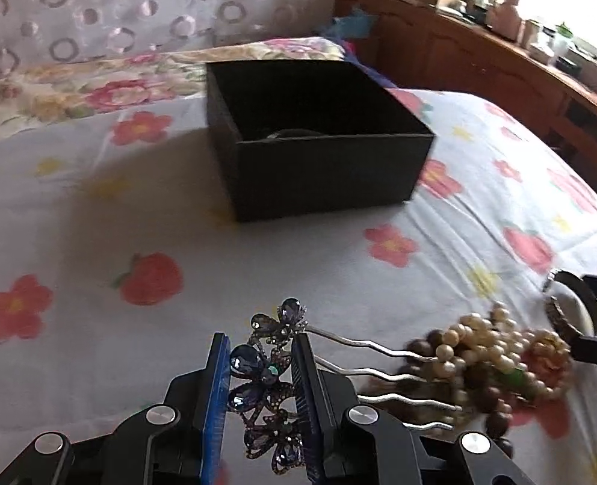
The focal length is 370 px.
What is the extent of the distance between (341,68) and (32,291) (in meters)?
0.279

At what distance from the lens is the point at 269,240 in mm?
211

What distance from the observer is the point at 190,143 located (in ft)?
0.887

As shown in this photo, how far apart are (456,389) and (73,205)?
245 millimetres

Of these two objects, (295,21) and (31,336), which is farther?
(295,21)

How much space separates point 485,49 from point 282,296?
1.530 metres

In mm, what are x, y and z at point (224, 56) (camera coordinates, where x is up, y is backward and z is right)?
(642, -1140, -240)

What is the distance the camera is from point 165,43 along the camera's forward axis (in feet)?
5.568

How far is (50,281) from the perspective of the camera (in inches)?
6.62

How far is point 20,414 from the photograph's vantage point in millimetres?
117

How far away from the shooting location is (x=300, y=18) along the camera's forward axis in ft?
6.219

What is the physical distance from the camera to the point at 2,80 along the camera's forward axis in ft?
2.728

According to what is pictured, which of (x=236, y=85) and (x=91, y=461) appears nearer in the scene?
(x=91, y=461)

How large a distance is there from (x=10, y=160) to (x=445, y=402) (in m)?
0.349

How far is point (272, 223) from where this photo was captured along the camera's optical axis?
0.221 meters

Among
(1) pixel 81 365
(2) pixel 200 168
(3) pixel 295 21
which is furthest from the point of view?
(3) pixel 295 21

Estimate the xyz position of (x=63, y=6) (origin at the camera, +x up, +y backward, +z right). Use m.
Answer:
(1.187, -1.268, -1.113)

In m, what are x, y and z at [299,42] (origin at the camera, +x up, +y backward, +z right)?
(0.757, -1.260, 0.018)

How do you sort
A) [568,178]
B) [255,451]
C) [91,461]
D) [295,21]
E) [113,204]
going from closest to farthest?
[91,461] → [255,451] → [113,204] → [568,178] → [295,21]

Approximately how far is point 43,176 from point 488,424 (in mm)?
322

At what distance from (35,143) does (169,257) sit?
0.636 feet

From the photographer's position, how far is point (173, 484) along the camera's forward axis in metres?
0.062

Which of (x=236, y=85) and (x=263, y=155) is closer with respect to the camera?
(x=263, y=155)
